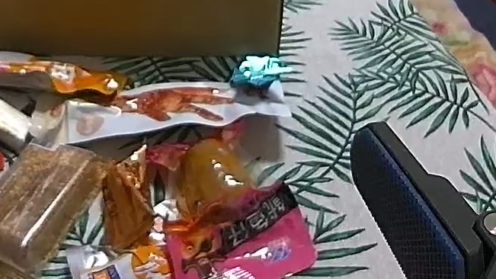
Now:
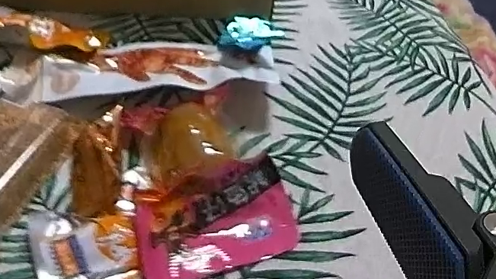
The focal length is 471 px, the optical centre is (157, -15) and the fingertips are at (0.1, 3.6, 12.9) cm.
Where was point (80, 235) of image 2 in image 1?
[118, 266]
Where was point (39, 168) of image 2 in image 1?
[72, 207]
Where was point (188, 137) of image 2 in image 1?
[211, 171]
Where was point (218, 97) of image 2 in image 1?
[234, 132]
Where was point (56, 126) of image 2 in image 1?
[85, 167]
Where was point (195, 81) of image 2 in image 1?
[212, 118]
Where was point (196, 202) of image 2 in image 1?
[221, 229]
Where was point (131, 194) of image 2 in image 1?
[161, 226]
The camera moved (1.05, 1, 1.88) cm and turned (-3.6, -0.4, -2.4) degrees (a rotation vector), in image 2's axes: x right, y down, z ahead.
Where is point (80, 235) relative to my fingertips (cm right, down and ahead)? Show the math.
In image 1: (118, 266)
Lens distortion: noticeable, but triangulation still works here
Without the rotation = (118, 266) rotated by (3.6, 0.4, 2.4) degrees = (112, 225)
Shift in x = 112 - 80 = 32 px
Pixels from centre = 112 - 157 = -45 px
Depth = (focal length * move right - pixels from centre * move ahead) / shift = (471 * 1.05 - (-45) * 1.88) / 32 = (494.55 - (-84.6)) / 32 = 579.15 / 32 = 18.1 cm
Right of the camera ~ -3.3 cm
Down from the camera ~ 10.8 cm
Offset = (right, down, depth) - fingertips = (-3.3, 10.8, 18.1) - (0.1, 3.6, 12.9) = (-3.4, 7.2, 5.2) cm
Is that point where the fingertips would close? no
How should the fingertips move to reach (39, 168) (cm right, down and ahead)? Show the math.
In image 1: (72, 207)
Lens distortion: noticeable, but triangulation still works here
Without the rotation = (72, 207) rotated by (3.6, 0.4, 2.4) degrees = (69, 168)
Shift in x = 69 - 39 = 30 px
Pixels from centre = 69 - 157 = -88 px
Depth = (focal length * move right - pixels from centre * move ahead) / shift = (471 * 1.05 - (-88) * 1.88) / 30 = (494.55 - (-165.44)) / 30 = 659.99 / 30 = 22.0 cm
Right of the camera ~ -6.0 cm
Down from the camera ~ 9.3 cm
Offset = (right, down, depth) - fingertips = (-6.0, 9.3, 22.0) - (0.1, 3.6, 12.9) = (-6.1, 5.7, 9.1) cm
Is that point where the fingertips would close? no
